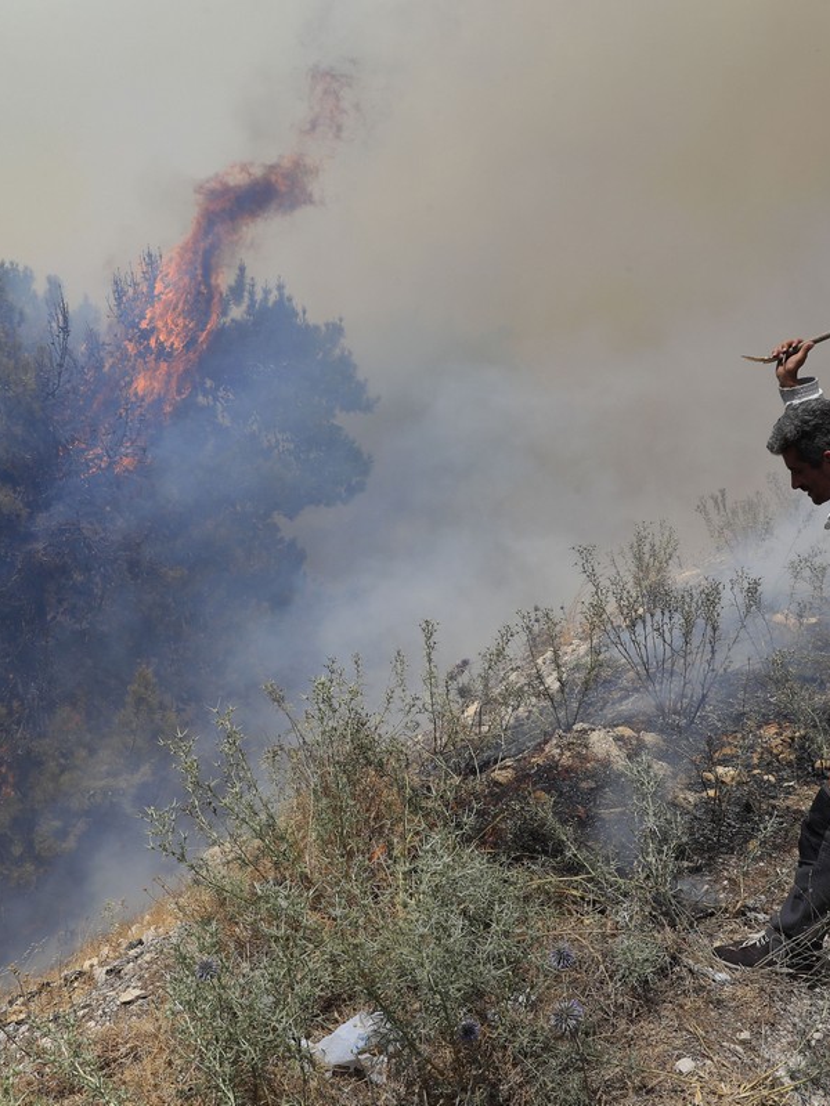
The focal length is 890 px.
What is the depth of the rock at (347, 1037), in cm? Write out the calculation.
Endpoints: (318, 1063), (381, 1015)
True size ≈ 21.1 cm
Size in pixels = √((381 − 318)² + (1063 − 1015)²) = 79 px
Depth = focal length × true size / size in pixels = 890 × 21.1 / 79 = 237.7 cm
